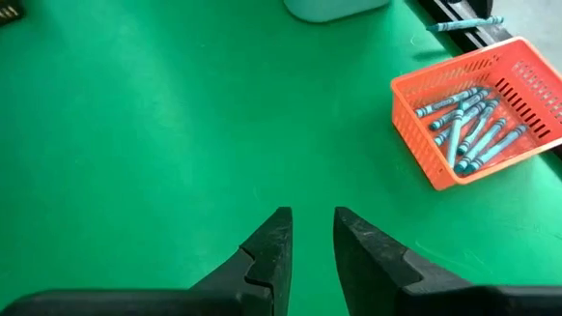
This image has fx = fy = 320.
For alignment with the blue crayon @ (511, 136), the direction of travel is right.
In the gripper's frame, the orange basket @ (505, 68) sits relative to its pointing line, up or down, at 0.043m up.
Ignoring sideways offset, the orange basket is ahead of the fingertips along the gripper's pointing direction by 0.250m.
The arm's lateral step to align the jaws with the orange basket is 0.218m right.
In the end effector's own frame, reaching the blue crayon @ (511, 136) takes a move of 0.213m right, 0.021m down and 0.211m forward.
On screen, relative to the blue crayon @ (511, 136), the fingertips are lower.
